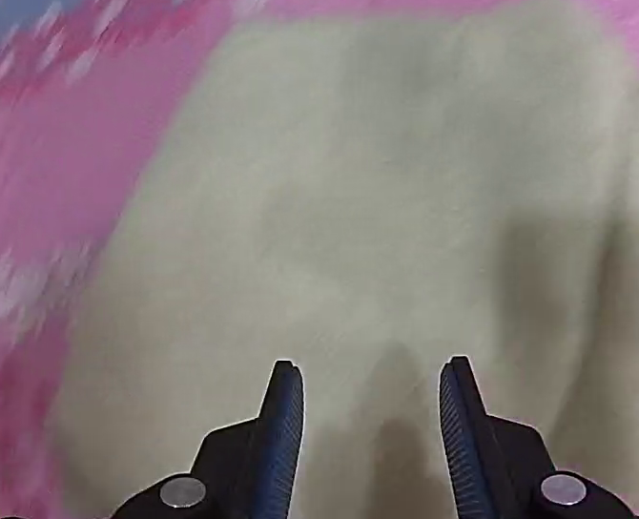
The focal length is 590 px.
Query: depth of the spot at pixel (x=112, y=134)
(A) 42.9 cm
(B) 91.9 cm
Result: (A) 42.9 cm
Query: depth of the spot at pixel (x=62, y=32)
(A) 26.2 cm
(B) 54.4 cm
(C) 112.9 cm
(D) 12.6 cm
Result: (B) 54.4 cm
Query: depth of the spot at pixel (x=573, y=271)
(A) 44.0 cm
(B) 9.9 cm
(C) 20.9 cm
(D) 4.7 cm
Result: (C) 20.9 cm
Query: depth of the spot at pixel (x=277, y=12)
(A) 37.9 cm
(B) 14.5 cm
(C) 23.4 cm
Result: (A) 37.9 cm
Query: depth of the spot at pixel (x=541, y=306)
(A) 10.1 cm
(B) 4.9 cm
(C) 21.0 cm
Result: (C) 21.0 cm
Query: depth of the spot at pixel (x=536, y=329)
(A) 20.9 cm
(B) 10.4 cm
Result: (A) 20.9 cm
